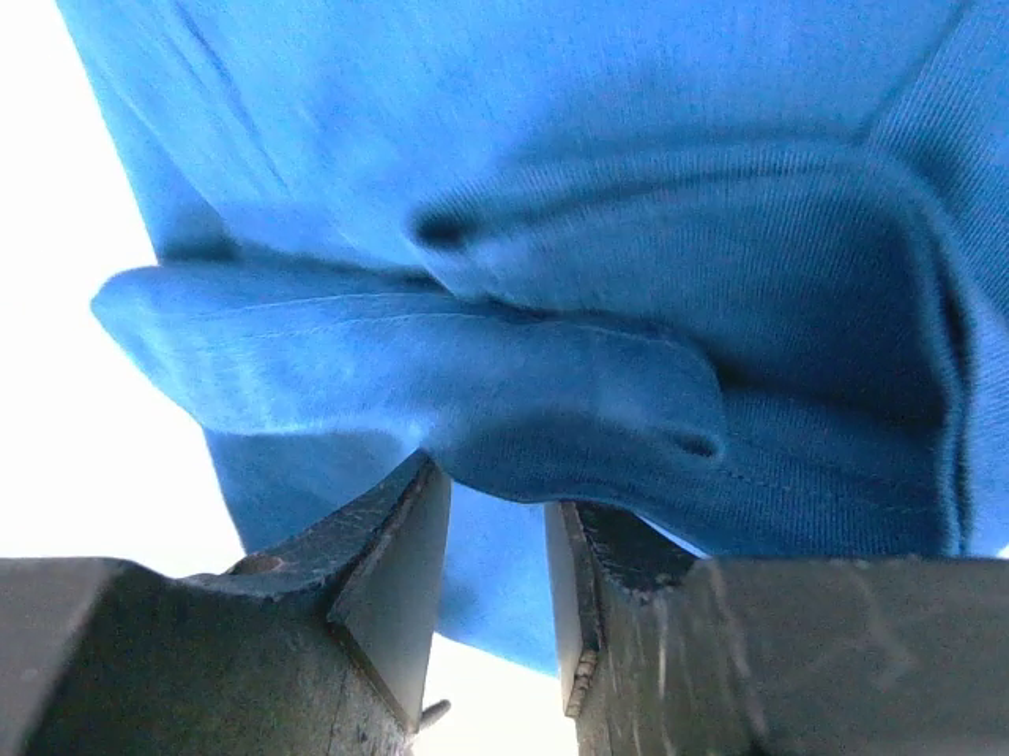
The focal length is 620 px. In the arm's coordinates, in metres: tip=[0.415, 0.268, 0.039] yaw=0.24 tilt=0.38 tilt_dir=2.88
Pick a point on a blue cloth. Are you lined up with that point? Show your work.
Blue cloth: pixel (664, 260)
Where the gripper would land: (501, 439)
Offset right in the image ≈ 0.032 m
Offset up in the image ≈ 0.056 m
Image right, in the arm's axes = (cos(yaw), sin(yaw)) = (cos(0.24), sin(0.24)) = (0.971, 0.238)
Image up, in the arm's axes = (-sin(yaw), cos(yaw)) = (-0.238, 0.971)
Move = offset right * image right + offset up * image up = 0.032 * (0.971, 0.238) + 0.056 * (-0.238, 0.971) = (0.018, 0.062) m
New position = tip + move = (0.415, 0.268) + (0.018, 0.062) = (0.433, 0.330) m
Length of the move = sqrt(0.018^2 + 0.062^2) = 0.065 m
Lined up (within 0.02 m)? 0.065 >= 0.02, so no
